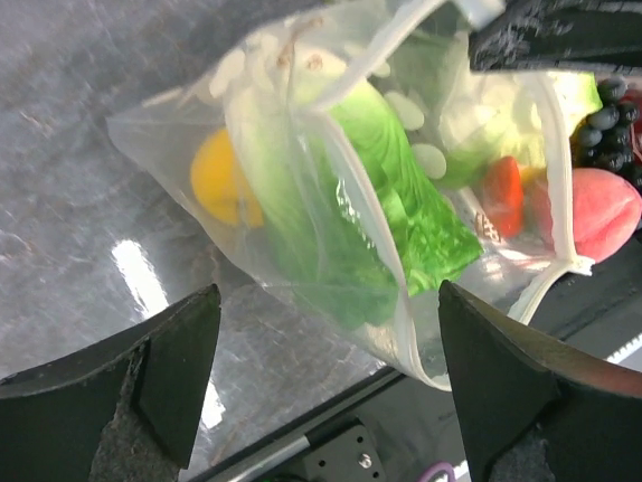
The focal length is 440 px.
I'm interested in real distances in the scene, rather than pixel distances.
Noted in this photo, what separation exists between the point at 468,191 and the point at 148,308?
10.49 inches

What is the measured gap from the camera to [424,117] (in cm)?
29.8

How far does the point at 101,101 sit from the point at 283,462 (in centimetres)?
33.7

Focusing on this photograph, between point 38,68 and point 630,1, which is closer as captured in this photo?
point 630,1

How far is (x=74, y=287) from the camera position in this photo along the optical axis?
33.7 centimetres

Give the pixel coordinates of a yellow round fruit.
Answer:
(222, 181)

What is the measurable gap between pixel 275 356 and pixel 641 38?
0.329 m

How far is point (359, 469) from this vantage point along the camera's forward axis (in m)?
0.405

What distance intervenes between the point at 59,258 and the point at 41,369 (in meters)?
0.296

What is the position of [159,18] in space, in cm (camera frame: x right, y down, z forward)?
(-12.7, -17.6, 34.5)

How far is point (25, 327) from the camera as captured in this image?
0.329 metres

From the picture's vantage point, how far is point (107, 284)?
1.127ft

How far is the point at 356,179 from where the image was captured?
160 mm

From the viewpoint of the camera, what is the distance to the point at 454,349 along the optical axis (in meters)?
0.129

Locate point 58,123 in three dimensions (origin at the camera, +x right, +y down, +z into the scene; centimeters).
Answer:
(-19.6, -8.8, 32.9)

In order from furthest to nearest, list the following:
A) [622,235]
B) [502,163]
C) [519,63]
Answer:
[622,235] → [502,163] → [519,63]

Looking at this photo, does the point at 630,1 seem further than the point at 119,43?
No

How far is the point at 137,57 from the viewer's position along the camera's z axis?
342mm
